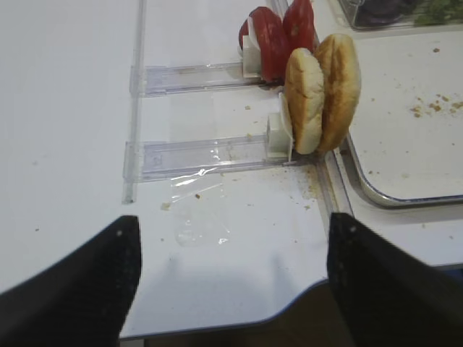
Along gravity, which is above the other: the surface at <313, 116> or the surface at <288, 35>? surface at <313, 116>
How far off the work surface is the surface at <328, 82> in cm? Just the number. 8
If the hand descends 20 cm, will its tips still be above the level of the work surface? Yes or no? No.
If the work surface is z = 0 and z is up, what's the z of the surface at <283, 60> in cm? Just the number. 4
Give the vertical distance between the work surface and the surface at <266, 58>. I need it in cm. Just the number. 4
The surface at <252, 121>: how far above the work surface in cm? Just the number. 0
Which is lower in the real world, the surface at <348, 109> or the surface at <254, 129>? surface at <254, 129>
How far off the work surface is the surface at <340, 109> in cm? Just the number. 8
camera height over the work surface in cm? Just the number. 27
